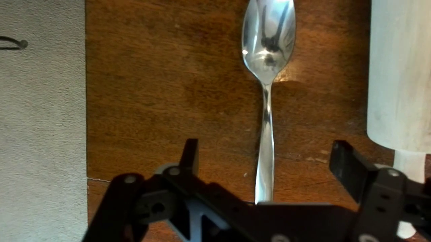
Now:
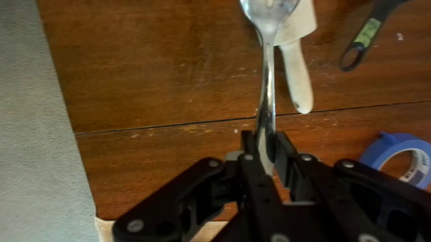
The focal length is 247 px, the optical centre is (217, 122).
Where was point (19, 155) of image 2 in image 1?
[27, 135]
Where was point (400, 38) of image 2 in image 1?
out of view
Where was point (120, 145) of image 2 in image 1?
hidden
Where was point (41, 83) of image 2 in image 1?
[69, 69]
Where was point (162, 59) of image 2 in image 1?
[225, 118]
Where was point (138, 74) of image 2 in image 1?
[188, 128]
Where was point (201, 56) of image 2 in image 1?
[276, 125]
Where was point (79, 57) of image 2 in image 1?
[120, 91]
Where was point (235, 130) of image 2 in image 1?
hidden
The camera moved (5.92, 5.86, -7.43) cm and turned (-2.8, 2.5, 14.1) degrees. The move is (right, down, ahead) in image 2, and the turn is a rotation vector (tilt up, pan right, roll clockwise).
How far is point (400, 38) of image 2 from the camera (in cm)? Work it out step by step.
Match in image 1: out of view, so can't triangulate
Depth by eye ~ 31.0 cm
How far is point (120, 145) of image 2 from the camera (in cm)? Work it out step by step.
Match in image 1: hidden, so can't triangulate
Depth by eye ~ 32.3 cm
